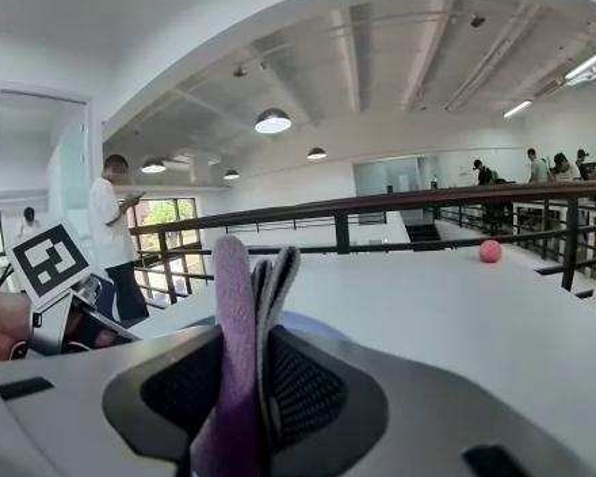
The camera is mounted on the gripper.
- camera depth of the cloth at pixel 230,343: 0.09 m
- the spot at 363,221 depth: 6.56 m
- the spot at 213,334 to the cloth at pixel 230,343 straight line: 0.01 m
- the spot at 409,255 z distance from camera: 0.78 m
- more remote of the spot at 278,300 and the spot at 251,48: the spot at 251,48
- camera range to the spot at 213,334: 0.08 m
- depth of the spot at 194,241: 6.64 m
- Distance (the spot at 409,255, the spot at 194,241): 7.14 m
